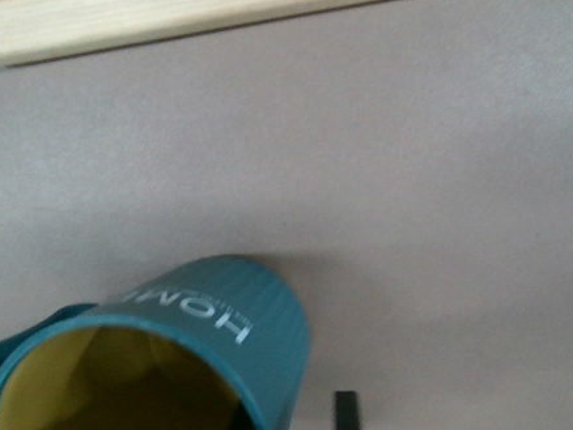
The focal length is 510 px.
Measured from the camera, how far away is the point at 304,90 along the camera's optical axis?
208 millimetres

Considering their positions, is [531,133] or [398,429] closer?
[531,133]

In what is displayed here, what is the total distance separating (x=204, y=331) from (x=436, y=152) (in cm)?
12.2

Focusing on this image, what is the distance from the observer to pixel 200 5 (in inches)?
7.74

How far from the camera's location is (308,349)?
8.37 inches

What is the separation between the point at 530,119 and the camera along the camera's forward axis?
7.86 inches

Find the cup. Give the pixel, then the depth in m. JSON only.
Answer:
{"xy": [158, 377], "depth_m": 0.218}

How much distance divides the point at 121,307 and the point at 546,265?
0.552 feet

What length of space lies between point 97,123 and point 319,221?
4.06 inches

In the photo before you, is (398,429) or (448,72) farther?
(398,429)

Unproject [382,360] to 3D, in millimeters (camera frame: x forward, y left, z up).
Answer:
(222, -43, -65)

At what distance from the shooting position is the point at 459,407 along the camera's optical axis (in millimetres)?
219

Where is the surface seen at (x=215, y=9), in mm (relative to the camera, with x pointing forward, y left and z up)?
(196, 26, 77)

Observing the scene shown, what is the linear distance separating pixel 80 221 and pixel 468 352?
0.18 m

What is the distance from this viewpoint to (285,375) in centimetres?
16.4

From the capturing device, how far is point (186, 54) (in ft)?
0.70

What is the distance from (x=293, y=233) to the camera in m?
0.22
